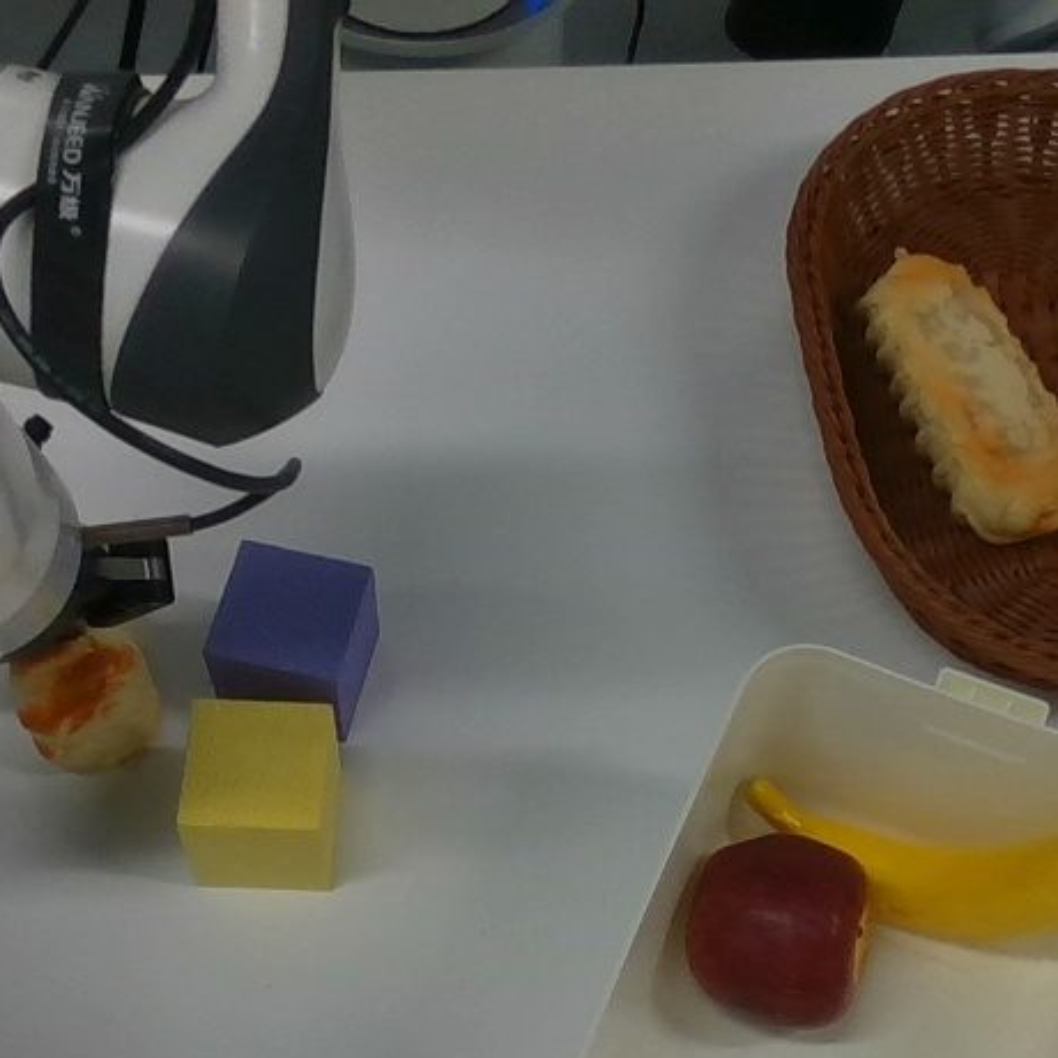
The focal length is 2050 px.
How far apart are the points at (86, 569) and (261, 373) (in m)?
0.19
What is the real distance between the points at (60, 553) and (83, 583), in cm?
8.5
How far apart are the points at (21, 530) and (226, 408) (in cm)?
7.5
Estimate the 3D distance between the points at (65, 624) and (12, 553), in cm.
14.3
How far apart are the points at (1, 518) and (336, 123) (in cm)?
16.1
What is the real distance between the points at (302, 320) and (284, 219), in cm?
3.0
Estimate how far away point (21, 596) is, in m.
0.68
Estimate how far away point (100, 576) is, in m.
0.81
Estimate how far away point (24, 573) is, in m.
0.67
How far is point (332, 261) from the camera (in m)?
0.62
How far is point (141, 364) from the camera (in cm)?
61.7
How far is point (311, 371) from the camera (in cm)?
63.6
